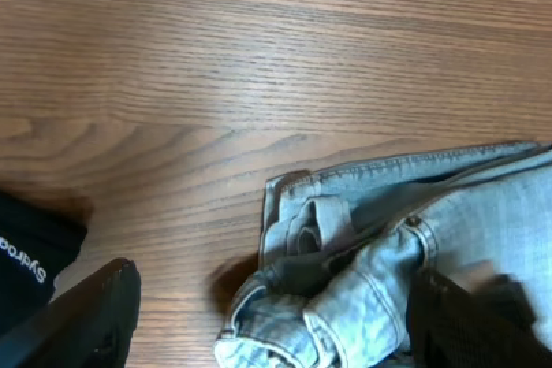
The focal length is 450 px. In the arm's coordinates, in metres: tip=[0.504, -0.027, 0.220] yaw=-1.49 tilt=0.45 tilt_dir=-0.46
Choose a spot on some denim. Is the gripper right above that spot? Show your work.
Denim: pixel (339, 316)
Where the gripper would land: (197, 149)
Error right in the image ≈ 0.073 m
Error up in the image ≈ -0.086 m
Image right, in the arm's axes = (cos(yaw), sin(yaw)) = (cos(-1.49), sin(-1.49)) = (0.081, -0.997)
Image up, in the arm's axes = (-sin(yaw), cos(yaw)) = (0.997, 0.081)
Move = error right · image right + error up · image up = 0.073 · (0.081, -0.997) + (-0.086) · (0.997, 0.081) = (-0.080, -0.080) m
Goal = tip + move = (0.504, -0.027) + (-0.080, -0.080) = (0.424, -0.107) m
Length of the move = √((-0.080)² + (-0.080)²) = 0.113 m
Lined up (within 0.02 m)? 0.113 ≥ 0.02, so no
